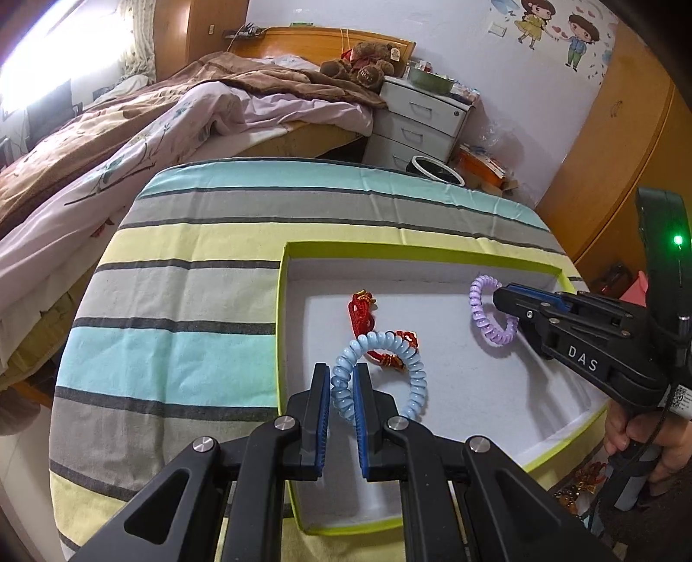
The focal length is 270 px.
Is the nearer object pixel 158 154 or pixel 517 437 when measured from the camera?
pixel 517 437

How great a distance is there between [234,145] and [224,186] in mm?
475

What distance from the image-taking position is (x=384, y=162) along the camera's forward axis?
1.17m

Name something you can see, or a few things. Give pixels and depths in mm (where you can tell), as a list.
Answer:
- pale blue coil bracelet (381,376)
- red knotted bracelet (368,322)
- green-rimmed white tray (432,254): 180 mm

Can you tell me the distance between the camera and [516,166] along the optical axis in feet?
3.85

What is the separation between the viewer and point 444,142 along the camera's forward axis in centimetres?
96.3

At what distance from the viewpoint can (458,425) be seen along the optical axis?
0.14 meters

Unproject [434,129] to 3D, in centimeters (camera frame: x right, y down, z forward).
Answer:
(40.0, -75.9, 93.7)

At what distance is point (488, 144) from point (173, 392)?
1658mm

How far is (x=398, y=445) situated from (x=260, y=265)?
0.492 ft

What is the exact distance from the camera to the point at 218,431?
0.11 m

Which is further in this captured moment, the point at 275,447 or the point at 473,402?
the point at 473,402

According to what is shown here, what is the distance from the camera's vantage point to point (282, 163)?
265mm

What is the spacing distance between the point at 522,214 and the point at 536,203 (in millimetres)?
1381

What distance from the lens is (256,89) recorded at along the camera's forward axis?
606 mm

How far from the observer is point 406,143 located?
1049 millimetres

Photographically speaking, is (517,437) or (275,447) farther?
(517,437)

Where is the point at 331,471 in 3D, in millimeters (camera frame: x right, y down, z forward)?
(-6, 83, 111)
